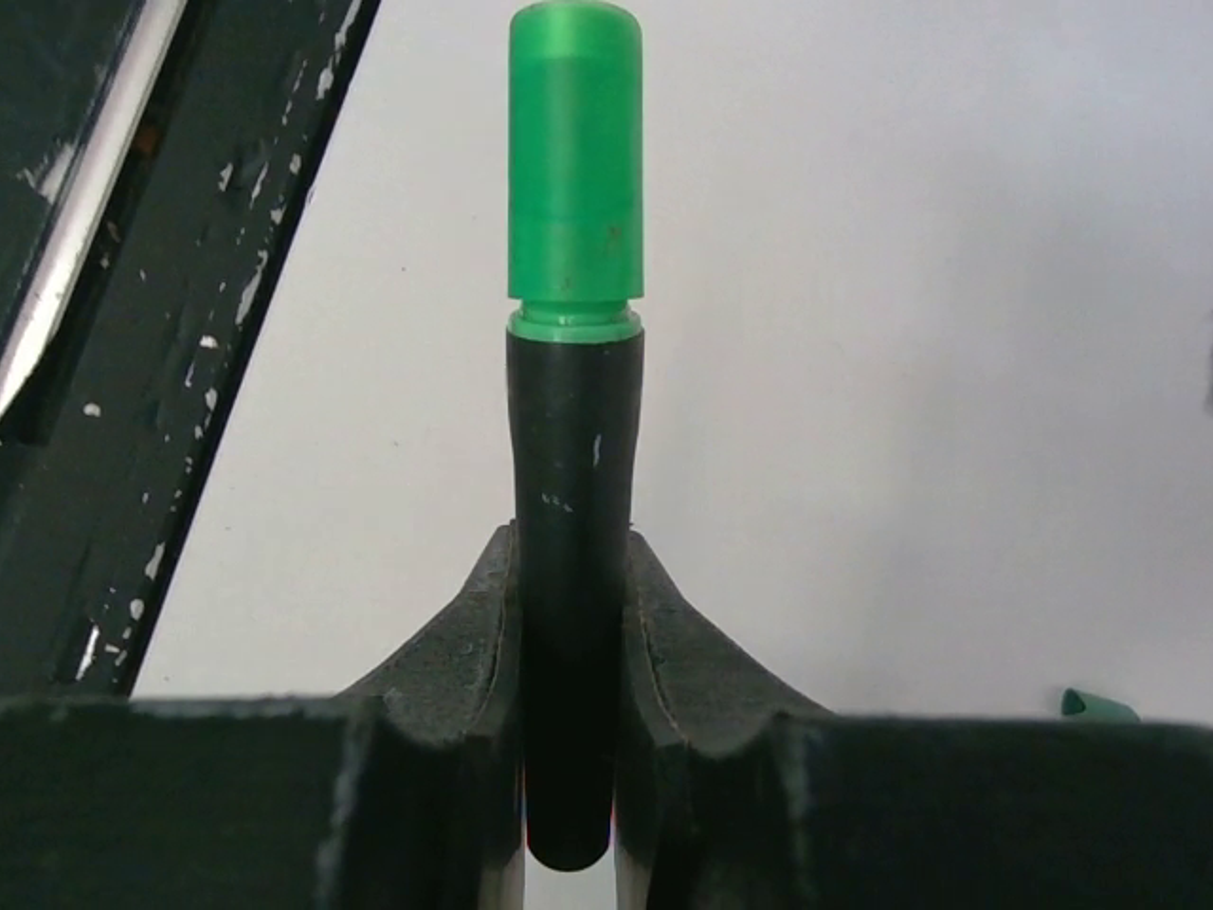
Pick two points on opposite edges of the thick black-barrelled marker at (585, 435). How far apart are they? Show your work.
Physical size ≈ 1.4 cm
Edge pixels: (512, 435), (635, 435)
Apparent size = 635 - 512 = 123 px
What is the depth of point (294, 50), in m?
0.267
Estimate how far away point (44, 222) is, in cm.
24.1
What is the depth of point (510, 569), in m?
0.119
